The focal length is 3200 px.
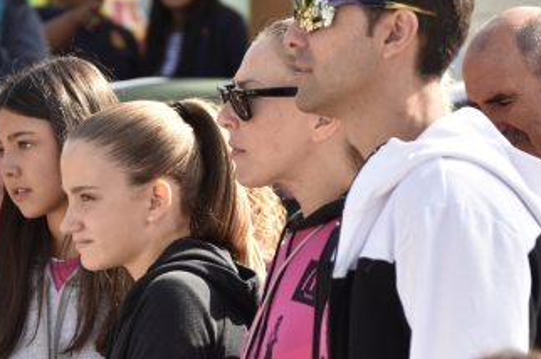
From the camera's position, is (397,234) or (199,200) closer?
(397,234)

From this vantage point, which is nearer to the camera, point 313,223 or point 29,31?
point 313,223

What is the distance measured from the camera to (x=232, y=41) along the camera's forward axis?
52.1 ft

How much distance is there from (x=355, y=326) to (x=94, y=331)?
2.88 meters

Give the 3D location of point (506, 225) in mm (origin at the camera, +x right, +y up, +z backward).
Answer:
(348, -68, -4734)

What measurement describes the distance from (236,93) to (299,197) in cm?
28

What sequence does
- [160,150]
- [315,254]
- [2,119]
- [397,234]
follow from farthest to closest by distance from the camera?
[2,119] → [160,150] → [315,254] → [397,234]

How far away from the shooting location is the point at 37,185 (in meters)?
7.99

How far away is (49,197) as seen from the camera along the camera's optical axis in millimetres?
8017

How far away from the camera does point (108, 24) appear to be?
660 inches

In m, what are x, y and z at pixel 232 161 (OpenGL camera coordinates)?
(-0.08, 0.04, -6.88)

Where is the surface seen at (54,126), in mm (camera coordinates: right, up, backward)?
(-546, 134, -8066)

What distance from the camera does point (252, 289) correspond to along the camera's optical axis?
6.78m

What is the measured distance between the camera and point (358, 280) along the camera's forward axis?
15.7 ft

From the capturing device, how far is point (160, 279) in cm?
651

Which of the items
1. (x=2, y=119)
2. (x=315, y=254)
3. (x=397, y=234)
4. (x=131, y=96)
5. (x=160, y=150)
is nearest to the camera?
(x=397, y=234)

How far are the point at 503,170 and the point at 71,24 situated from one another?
38.2 ft

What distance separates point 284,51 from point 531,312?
1689 millimetres

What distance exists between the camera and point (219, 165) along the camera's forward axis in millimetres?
7158

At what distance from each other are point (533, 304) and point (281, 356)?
93 cm

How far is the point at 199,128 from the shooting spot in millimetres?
7255

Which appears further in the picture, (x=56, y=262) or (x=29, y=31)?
(x=29, y=31)

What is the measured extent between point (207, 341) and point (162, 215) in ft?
1.92
